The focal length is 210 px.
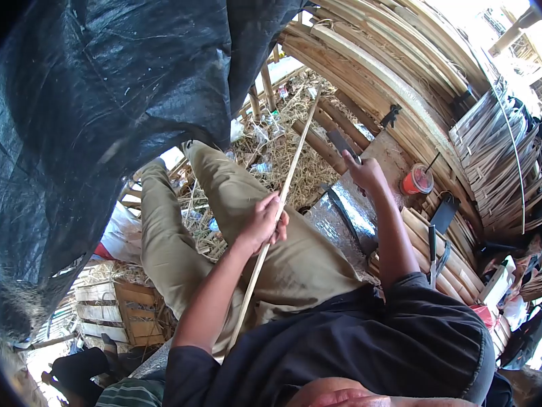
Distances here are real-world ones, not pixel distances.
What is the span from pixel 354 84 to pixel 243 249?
2.044ft

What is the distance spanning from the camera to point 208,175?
23.44 inches

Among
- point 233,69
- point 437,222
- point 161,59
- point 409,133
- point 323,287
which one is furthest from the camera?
point 409,133

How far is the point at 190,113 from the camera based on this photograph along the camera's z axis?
0.487 metres

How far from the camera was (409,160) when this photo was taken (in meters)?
0.630

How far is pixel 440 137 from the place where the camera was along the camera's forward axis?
0.480 meters

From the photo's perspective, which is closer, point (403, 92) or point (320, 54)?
point (403, 92)

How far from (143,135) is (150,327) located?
101.5cm

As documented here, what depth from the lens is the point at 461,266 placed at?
42.8 centimetres

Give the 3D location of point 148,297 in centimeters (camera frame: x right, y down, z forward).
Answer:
(-70.5, 53.1, 94.8)

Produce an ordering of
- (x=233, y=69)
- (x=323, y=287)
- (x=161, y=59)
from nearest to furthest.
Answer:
(x=161, y=59) → (x=323, y=287) → (x=233, y=69)

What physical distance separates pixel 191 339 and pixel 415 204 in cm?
73.7

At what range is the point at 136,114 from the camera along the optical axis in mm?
393

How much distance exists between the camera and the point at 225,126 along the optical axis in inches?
22.11

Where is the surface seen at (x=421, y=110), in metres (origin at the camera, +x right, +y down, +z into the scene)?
(0.459, -0.288, 0.469)

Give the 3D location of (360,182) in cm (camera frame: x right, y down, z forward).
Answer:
(20.0, -4.6, 43.4)

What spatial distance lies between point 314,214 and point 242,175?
0.239 meters

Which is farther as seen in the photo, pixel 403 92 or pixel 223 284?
pixel 403 92

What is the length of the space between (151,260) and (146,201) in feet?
0.840

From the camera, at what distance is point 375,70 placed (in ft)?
1.579

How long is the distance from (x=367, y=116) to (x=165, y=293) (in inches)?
33.85

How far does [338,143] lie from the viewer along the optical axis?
1.636ft
